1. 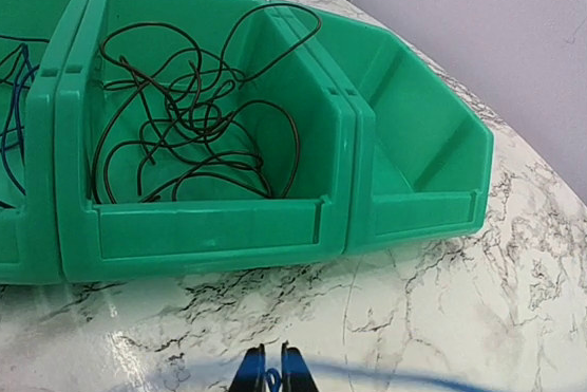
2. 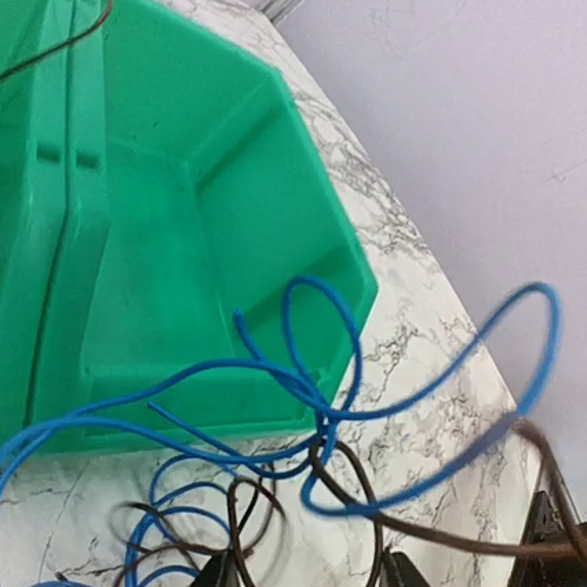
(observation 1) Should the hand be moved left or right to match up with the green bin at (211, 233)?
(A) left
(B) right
A
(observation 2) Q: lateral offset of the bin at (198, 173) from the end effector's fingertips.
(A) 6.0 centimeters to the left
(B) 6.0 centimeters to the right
A
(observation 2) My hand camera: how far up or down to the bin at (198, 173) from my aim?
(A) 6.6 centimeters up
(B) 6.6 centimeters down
A
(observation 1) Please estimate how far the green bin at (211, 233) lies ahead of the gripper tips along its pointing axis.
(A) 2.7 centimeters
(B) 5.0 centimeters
B
